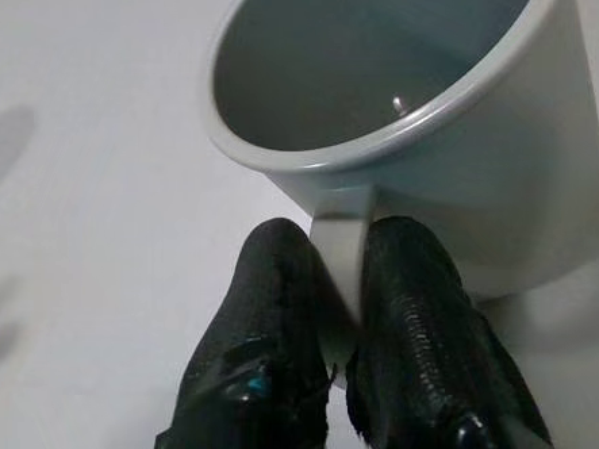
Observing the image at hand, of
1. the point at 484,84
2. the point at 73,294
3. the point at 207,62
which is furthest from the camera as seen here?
the point at 73,294

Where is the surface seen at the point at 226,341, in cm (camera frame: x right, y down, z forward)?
(-0.9, 1.4, 6.8)

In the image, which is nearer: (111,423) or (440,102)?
(440,102)

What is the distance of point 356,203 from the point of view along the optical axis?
9.4 centimetres

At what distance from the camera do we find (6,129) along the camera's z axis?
39.3cm

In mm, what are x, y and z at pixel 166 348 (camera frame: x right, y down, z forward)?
(-52, 48, 217)

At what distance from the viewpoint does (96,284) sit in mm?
258

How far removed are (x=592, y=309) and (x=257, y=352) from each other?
0.116m

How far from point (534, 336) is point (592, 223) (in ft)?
0.122

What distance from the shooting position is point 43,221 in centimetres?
30.9

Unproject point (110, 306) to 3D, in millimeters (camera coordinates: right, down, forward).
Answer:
(-85, 36, 246)

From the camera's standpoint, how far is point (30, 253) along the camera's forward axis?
0.299 meters

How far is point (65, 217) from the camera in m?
0.300

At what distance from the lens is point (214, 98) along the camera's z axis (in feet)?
0.402

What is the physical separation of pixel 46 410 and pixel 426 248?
210mm

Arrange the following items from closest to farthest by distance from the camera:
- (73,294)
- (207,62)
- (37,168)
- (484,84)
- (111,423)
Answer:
(484,84)
(207,62)
(111,423)
(73,294)
(37,168)

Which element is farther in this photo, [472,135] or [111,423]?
[111,423]

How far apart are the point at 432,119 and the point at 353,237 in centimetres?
2.3

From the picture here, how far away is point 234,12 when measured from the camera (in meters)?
0.132

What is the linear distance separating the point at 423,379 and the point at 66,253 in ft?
0.847

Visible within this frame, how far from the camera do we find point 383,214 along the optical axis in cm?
10.2

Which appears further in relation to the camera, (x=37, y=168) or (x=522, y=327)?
(x=37, y=168)

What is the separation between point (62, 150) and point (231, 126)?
256 mm
